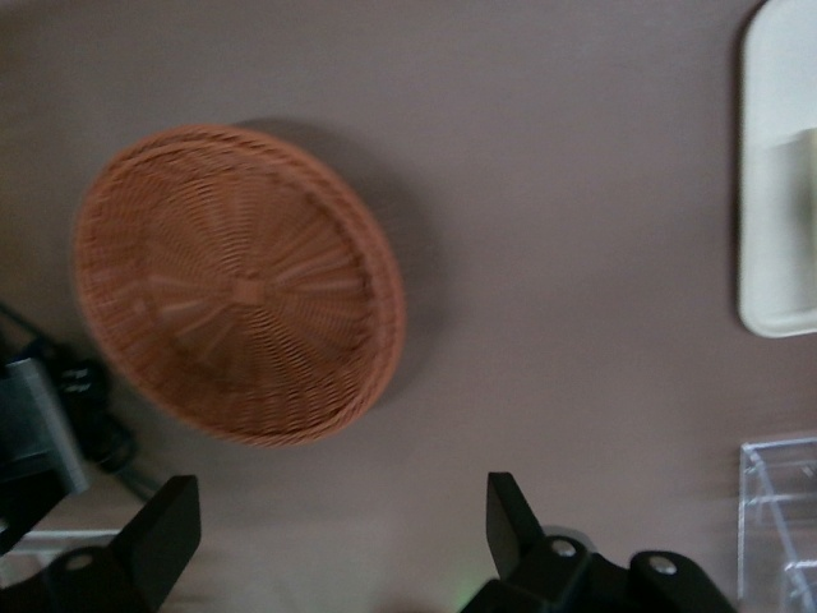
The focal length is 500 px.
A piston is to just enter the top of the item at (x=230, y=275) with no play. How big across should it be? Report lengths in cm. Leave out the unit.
27

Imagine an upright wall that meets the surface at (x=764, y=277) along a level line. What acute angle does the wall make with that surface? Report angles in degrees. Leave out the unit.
88

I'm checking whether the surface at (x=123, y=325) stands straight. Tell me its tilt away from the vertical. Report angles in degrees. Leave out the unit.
31

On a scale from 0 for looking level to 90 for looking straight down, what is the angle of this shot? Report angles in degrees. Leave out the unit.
66

